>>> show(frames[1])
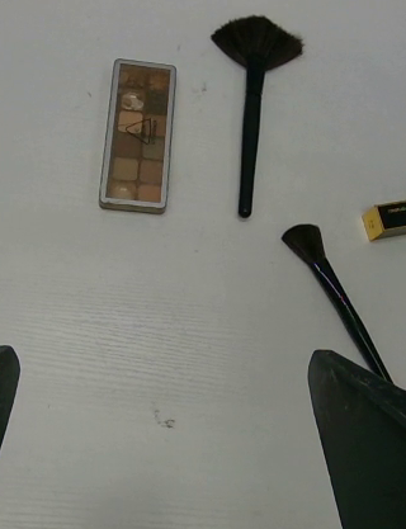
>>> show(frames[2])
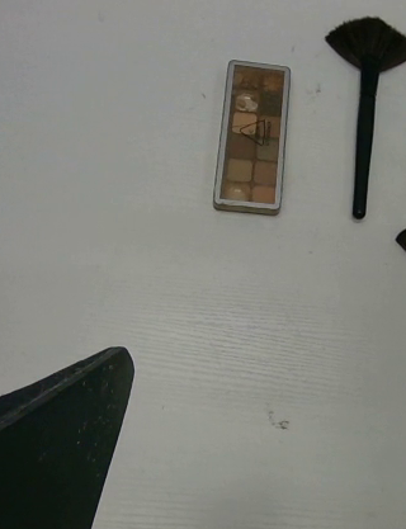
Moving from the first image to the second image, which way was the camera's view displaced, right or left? left
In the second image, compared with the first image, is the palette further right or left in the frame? right
